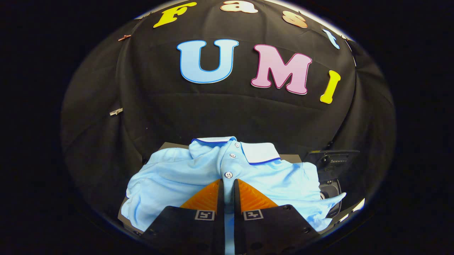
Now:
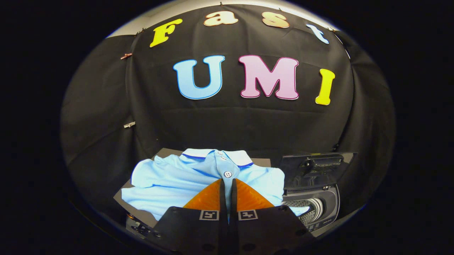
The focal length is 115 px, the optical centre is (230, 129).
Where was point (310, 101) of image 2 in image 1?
[315, 98]
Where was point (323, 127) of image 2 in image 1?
[322, 125]
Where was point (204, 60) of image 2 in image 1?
[215, 42]
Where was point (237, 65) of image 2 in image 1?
[251, 52]
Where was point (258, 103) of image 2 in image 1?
[267, 94]
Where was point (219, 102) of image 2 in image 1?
[225, 89]
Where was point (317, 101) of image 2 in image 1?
[321, 99]
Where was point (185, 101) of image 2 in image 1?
[186, 84]
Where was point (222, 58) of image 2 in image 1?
[236, 43]
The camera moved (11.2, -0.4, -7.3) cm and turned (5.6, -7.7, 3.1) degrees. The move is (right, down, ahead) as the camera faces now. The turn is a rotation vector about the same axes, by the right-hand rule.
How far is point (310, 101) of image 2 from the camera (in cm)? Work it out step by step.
In image 1: (315, 98)
Lens distortion: too large to triangulate
Estimated depth ≈ 60.4 cm
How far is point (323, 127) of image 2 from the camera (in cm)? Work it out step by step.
In image 1: (322, 125)
Lens distortion: too large to triangulate
Estimated depth ≈ 67.6 cm
